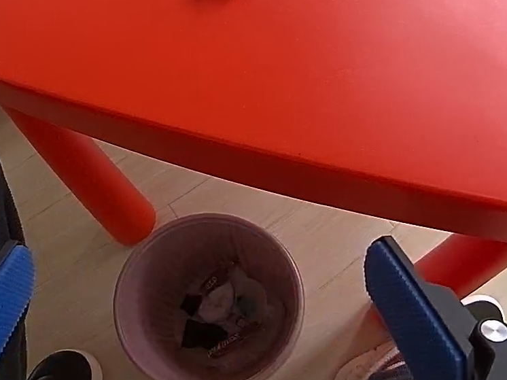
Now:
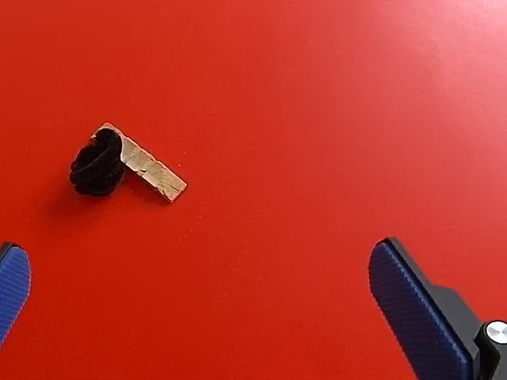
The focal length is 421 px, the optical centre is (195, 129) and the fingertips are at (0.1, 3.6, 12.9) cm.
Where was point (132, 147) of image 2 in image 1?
out of view
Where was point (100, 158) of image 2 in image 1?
out of view
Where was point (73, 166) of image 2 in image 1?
out of view
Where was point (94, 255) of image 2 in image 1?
[238, 14]
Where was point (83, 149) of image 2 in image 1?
out of view
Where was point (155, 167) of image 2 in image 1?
out of view
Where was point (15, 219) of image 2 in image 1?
[164, 14]
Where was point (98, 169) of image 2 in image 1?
out of view
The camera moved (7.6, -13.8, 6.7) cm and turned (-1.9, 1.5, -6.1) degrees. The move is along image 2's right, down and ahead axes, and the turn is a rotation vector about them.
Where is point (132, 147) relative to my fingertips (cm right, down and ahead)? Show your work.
Match in image 1: out of view, so can't triangulate
Depth ≈ 21.1 cm
Right of the camera = (x − centre x) × depth / focal length = (132 − 195) × 21.1 / 421 = -3.2 cm
Down from the camera = (y − centre y) × depth / focal length = (147 − 129) × 21.1 / 421 = 0.9 cm
From the fingertips = (right, down, depth) − fingertips = (-3.2, 0.9, 21.1) − (0.1, 3.6, 12.9) = (-3.3, -2.7, 8.2) cm
Between the fingers? no
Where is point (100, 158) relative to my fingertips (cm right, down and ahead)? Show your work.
Match in image 1: out of view, so can't triangulate
Depth ≈ 19.2 cm
Right of the camera = (x − centre x) × depth / focal length = (100 − 195) × 19.2 / 421 = -4.3 cm
Down from the camera = (y − centre y) × depth / focal length = (158 − 129) × 19.2 / 421 = 1.3 cm
From the fingertips = (right, down, depth) − fingertips = (-4.3, 1.3, 19.2) − (0.1, 3.6, 12.9) = (-4.4, -2.3, 6.3) cm
Between the fingers? no
